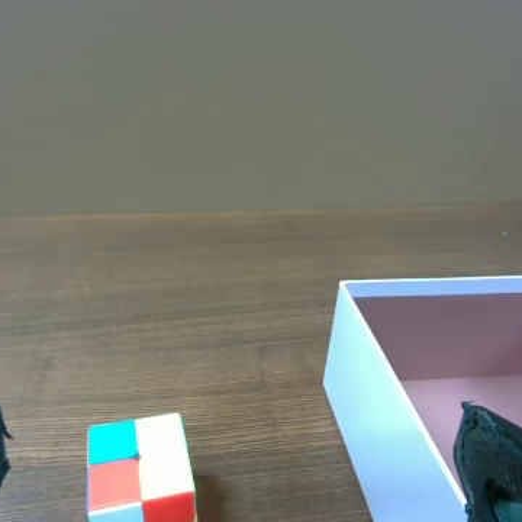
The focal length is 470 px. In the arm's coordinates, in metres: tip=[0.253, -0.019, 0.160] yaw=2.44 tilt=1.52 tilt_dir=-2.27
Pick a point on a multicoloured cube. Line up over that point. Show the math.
Multicoloured cube: pixel (139, 473)
Where the gripper would land: below the picture
Offset right in the picture: about -0.040 m
Offset up in the picture: about 0.080 m
Picture right, in the arm's axes = (cos(yaw), sin(yaw)) = (cos(2.44), sin(2.44)) = (-0.764, 0.645)
Picture up, in the arm's axes = (-sin(yaw), cos(yaw)) = (-0.645, -0.764)
Move = offset right * picture right + offset up * picture up = -0.040 * (-0.764, 0.645) + 0.080 * (-0.645, -0.764) = (-0.021, -0.087) m
Goal = tip + move = (0.253, -0.019) + (-0.021, -0.087) = (0.232, -0.106) m
Length of the move = sqrt((-0.021)^2 + (-0.087)^2) = 0.089 m
Lined up before the move (within 0.02 m)? 0.089 >= 0.02, so no
